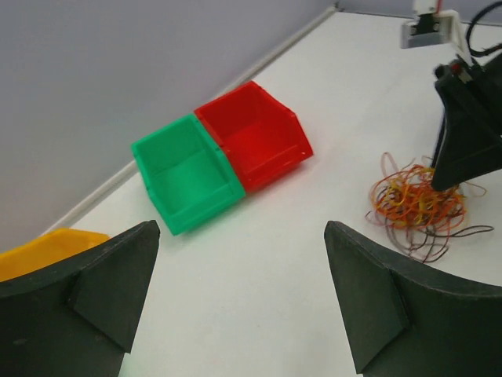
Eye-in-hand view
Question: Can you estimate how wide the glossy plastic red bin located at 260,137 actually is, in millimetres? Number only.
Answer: 117

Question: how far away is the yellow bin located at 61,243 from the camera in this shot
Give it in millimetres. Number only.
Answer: 438

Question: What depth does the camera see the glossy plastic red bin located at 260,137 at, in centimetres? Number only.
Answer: 55.2

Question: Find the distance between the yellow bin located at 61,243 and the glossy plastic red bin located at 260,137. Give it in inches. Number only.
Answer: 14.0

